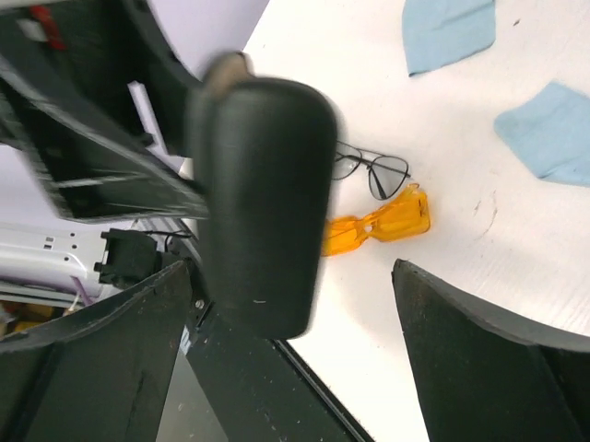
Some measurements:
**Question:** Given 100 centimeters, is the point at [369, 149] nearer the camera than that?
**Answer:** yes

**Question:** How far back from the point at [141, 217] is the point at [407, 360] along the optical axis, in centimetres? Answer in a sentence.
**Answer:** The front-to-back separation from the point at [141, 217] back to the point at [407, 360] is 13.6 centimeters.

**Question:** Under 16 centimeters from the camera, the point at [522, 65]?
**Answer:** no

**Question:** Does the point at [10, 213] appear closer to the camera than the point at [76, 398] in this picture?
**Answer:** no

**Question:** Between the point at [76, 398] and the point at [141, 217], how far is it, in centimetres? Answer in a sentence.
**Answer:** The actual distance between the point at [141, 217] and the point at [76, 398] is close to 13.3 centimeters.

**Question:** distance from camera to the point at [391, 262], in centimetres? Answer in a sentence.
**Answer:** From the lens, the point at [391, 262] is about 36.9 centimeters away.

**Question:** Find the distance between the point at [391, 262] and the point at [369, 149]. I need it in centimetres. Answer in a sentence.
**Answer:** As the crow flies, the point at [391, 262] to the point at [369, 149] is 14.6 centimeters.

